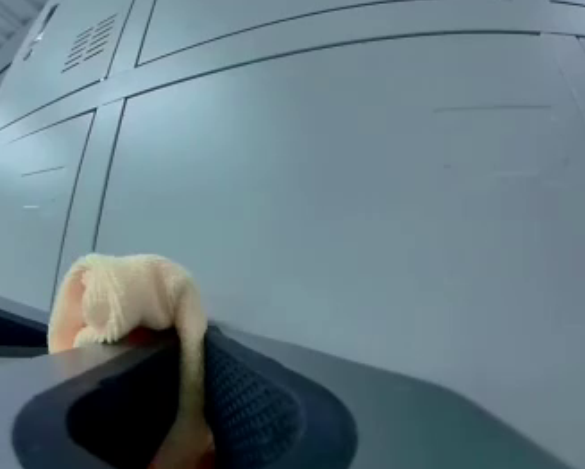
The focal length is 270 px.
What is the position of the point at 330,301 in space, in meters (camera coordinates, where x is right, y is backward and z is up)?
(0.015, -0.108, -0.025)

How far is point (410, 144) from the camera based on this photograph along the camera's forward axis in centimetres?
11.4

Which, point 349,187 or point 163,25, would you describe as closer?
point 349,187

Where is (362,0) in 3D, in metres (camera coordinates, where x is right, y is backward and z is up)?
(0.052, -0.132, 0.131)

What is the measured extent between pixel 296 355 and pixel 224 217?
0.06 m

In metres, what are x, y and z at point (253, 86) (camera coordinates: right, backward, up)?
(-0.017, -0.131, 0.078)

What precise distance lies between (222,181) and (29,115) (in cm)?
24.9

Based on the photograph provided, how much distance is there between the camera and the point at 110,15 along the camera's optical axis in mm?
178

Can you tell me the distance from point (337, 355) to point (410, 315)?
3.0cm

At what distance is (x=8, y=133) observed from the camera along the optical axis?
171mm

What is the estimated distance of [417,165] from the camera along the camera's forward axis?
112mm

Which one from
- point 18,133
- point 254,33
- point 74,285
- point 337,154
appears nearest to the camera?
point 74,285

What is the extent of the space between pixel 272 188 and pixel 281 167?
0.42 inches

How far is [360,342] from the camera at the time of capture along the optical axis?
0.10 m

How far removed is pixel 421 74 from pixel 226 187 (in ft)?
0.35

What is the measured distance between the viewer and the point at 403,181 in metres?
0.11

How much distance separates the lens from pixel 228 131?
12.8cm

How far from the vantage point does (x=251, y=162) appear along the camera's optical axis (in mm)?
123

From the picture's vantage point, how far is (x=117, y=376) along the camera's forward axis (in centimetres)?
6.0

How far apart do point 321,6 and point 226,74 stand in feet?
0.24

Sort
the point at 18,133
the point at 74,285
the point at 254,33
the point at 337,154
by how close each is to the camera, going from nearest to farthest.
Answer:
the point at 74,285 → the point at 337,154 → the point at 254,33 → the point at 18,133

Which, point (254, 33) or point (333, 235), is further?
point (254, 33)

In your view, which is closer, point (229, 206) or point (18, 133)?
point (229, 206)
